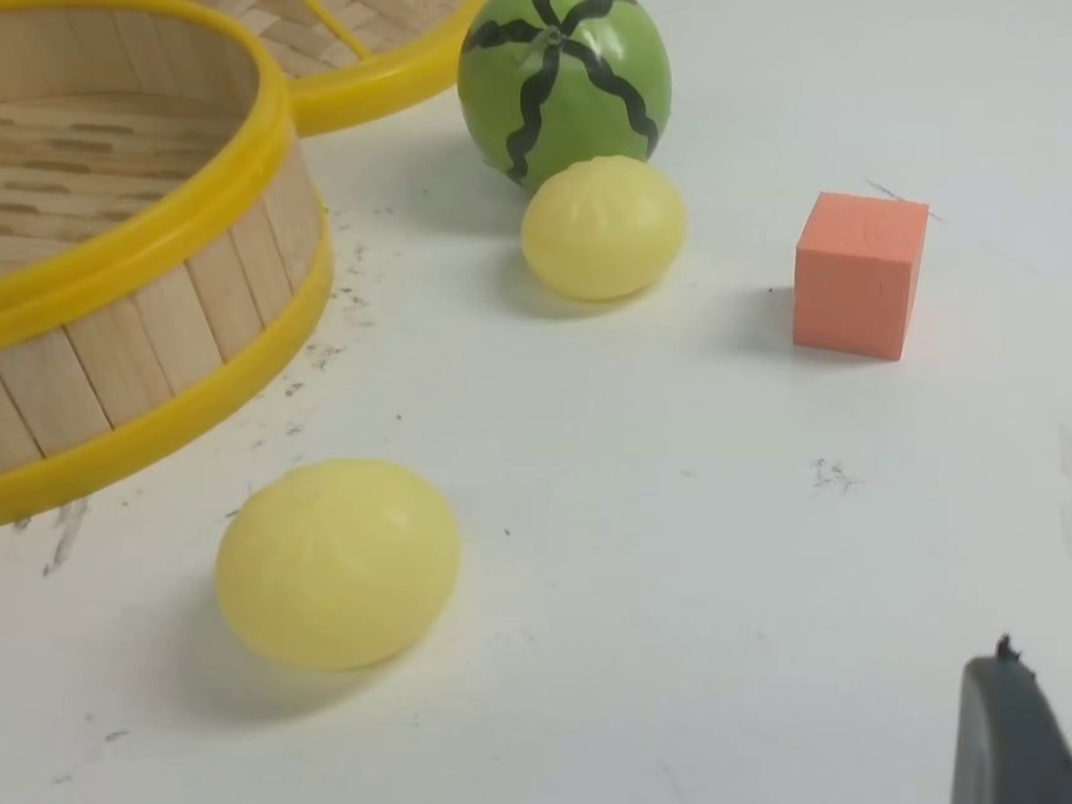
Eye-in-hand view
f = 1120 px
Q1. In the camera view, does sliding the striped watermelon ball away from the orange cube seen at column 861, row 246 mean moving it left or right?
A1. Left

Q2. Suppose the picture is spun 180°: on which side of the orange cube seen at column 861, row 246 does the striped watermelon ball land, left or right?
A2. Right

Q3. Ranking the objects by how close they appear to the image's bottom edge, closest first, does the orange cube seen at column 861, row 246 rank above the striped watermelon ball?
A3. Yes

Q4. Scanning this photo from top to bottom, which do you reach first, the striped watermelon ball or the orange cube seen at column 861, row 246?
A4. The striped watermelon ball

